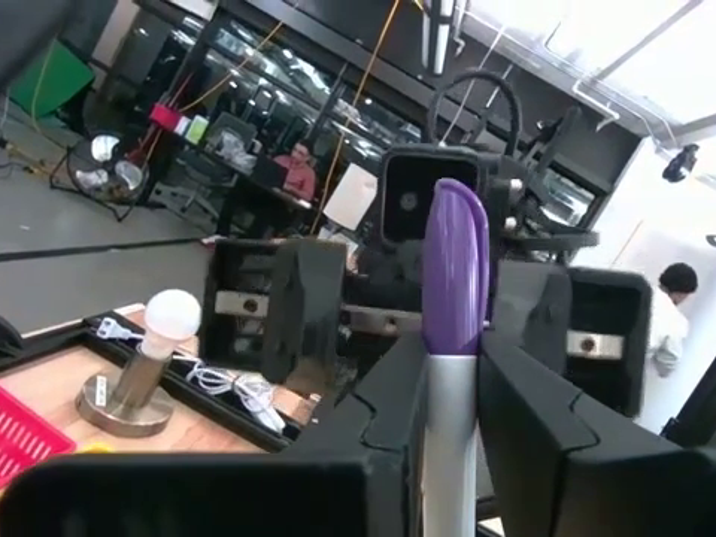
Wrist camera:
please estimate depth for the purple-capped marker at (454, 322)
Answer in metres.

About 0.09 meters

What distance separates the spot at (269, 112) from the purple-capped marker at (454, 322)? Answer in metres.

About 4.74 meters

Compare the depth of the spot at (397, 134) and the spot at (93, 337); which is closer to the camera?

The spot at (93, 337)

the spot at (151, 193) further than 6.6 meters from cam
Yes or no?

No

